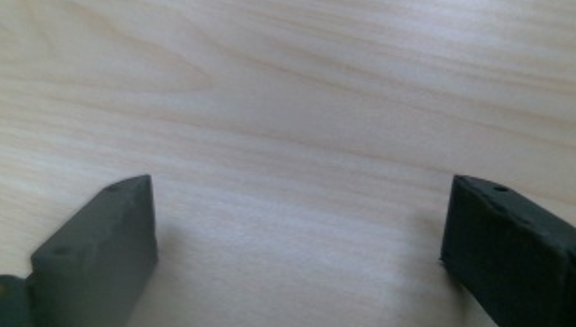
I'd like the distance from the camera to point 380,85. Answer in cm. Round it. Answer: 13 cm from the camera.
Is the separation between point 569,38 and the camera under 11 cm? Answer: nope
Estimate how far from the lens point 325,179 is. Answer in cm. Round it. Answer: Maybe 12 cm.
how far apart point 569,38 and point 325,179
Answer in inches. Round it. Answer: About 4 in.
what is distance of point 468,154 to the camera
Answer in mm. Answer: About 124 mm.
